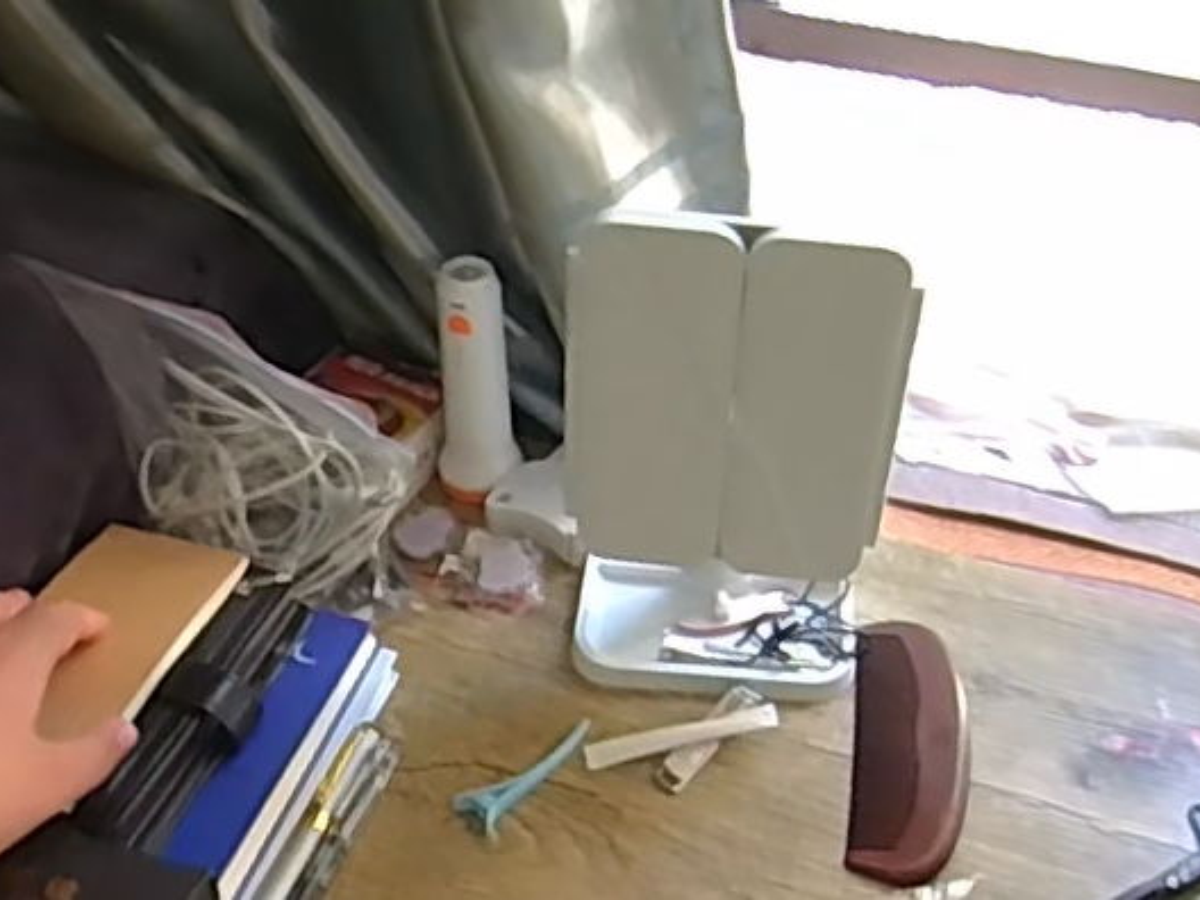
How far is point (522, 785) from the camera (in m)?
0.576
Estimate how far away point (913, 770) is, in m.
0.589
